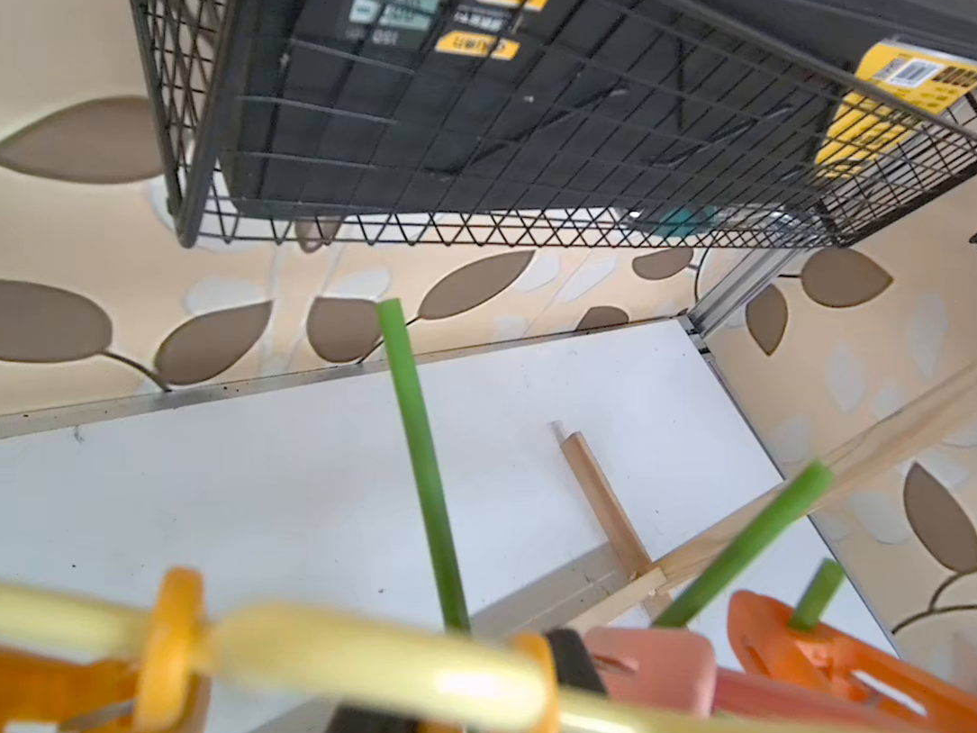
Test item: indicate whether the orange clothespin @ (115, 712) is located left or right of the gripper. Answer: Should be left.
